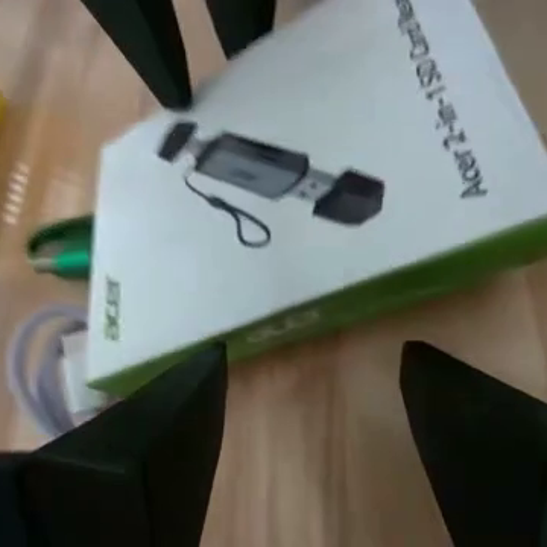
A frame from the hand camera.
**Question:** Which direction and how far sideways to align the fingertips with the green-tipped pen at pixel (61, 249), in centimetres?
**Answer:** left: 8.7

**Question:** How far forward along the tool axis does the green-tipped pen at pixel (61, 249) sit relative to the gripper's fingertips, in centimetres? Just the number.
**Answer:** 7.4

